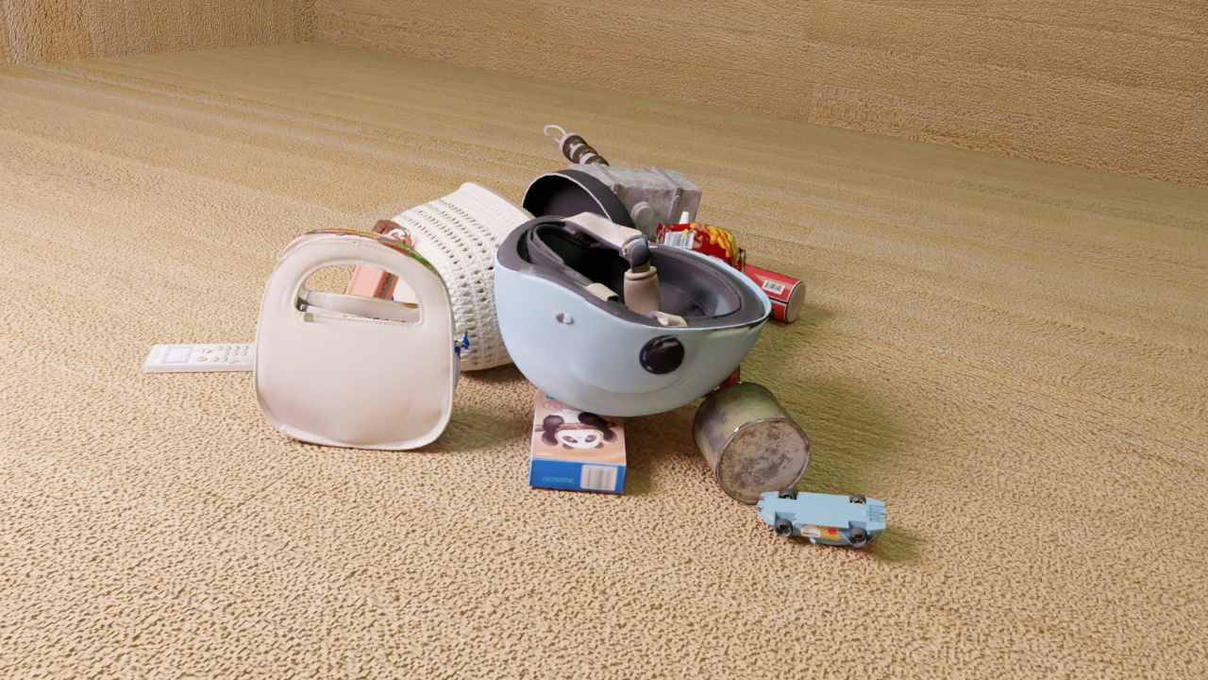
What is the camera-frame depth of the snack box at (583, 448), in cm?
83.9
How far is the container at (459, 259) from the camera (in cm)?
100.2
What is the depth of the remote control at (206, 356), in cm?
93.3
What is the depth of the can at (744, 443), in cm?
80.4
